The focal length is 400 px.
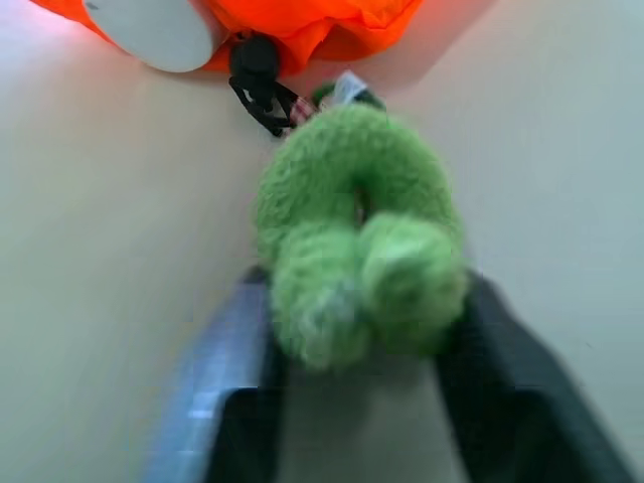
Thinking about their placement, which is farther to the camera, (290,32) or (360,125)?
(290,32)

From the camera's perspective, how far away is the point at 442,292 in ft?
0.21

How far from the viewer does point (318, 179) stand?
7.8 centimetres

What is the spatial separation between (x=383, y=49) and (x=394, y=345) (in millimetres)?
111

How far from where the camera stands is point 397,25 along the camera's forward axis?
12.9 centimetres

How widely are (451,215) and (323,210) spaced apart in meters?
0.03

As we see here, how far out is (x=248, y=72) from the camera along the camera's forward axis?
4.70 inches

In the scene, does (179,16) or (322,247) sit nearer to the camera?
(322,247)

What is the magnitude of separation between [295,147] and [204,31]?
0.225ft

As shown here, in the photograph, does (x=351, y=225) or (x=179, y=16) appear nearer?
(x=351, y=225)

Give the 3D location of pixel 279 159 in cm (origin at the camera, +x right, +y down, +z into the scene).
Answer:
(-0.7, -1.6, 7.9)

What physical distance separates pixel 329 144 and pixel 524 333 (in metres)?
0.05

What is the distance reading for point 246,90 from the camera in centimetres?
12.2

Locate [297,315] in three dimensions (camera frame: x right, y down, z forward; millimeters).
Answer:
(-3, 12, 65)

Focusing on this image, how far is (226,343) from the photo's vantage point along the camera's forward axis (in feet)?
0.21

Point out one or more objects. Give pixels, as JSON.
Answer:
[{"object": "fuzzy lime-green ring", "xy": [356, 236]}, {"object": "black cord", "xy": [264, 85]}, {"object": "white tube", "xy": [157, 29]}]

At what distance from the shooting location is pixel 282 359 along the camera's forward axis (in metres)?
0.07

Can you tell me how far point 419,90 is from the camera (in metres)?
0.14
